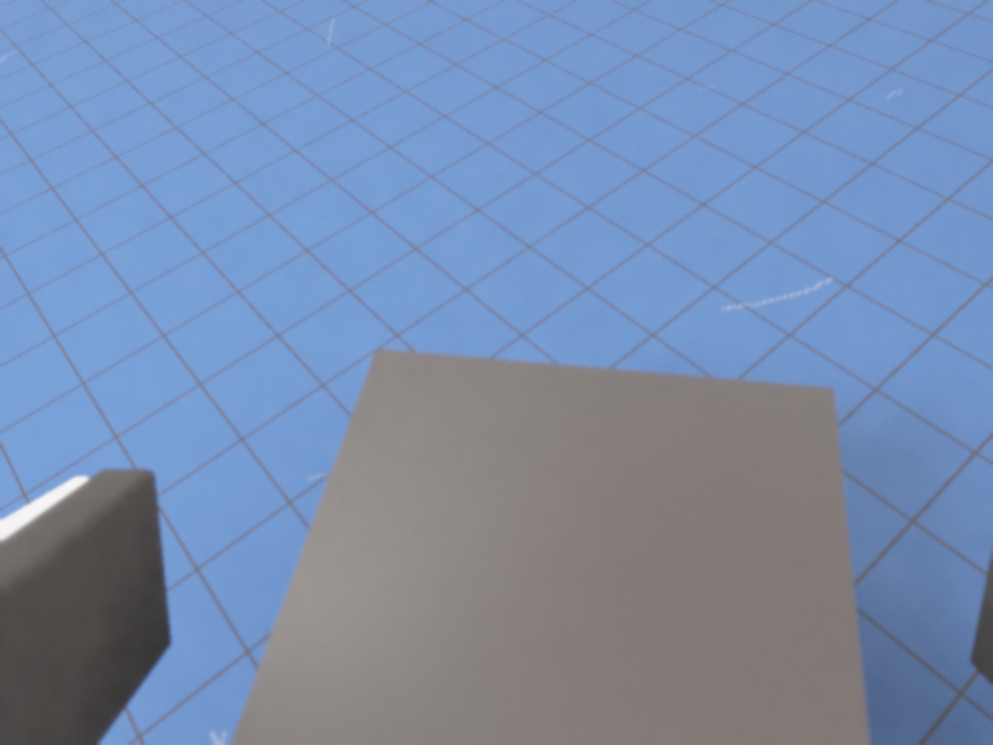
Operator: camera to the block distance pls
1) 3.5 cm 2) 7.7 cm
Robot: 2
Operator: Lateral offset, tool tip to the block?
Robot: left: 0.2 cm
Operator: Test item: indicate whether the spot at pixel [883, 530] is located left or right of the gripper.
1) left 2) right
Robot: 2
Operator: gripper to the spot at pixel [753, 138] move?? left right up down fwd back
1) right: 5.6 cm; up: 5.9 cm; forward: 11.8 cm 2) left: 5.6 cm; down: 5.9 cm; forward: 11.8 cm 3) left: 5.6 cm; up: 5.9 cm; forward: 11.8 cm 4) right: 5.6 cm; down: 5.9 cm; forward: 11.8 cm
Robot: 1
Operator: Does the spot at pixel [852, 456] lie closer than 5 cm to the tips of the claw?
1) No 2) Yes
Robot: 1
